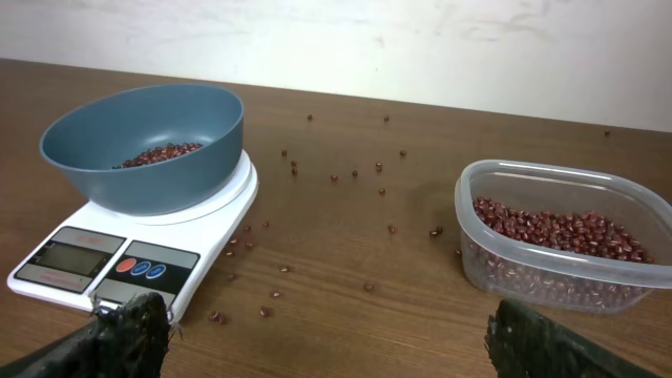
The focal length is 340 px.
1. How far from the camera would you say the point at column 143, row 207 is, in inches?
11.1 inches
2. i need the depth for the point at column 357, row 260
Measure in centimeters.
31.4 centimeters
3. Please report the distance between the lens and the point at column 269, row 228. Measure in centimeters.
34.6 centimeters
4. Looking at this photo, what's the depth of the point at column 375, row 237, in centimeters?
33.8 centimeters
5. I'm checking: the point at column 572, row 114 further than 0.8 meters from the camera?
no
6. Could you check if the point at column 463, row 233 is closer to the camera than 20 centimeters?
no
